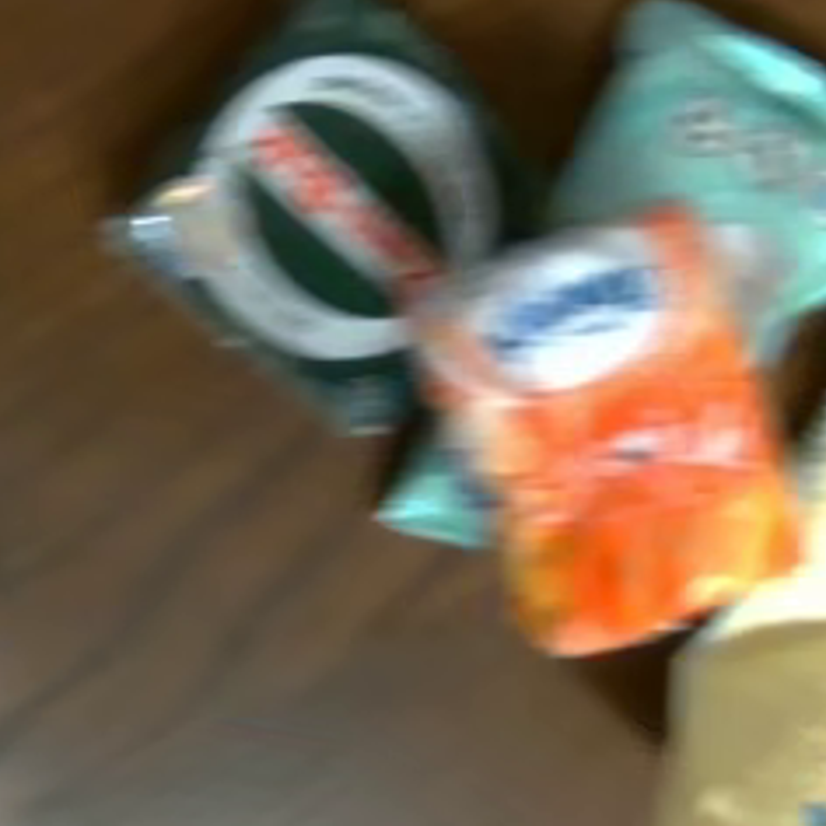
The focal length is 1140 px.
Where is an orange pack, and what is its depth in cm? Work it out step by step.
Pixel: (596, 386)
Endpoints: (550, 238), (677, 620)
Span in pixels = sqrt((677 - 550)**2 + (620 - 238)**2) = 403 px
Physical span ~ 7.4 cm
Depth = focal length * physical span / span in pixels = 1140 * 7.4 / 403 = 20.9 cm
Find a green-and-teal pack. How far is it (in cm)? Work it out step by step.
Pixel: (344, 187)
Endpoints: (236, 345), (459, 71)
Span in pixels = sqrt((459 - 236)**2 + (345 - 71)**2) = 353 px
Physical span ~ 6.8 cm
Depth = focal length * physical span / span in pixels = 1140 * 6.8 / 353 = 22.0 cm
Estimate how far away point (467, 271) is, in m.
0.200
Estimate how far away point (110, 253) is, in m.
0.224
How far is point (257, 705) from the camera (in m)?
0.249
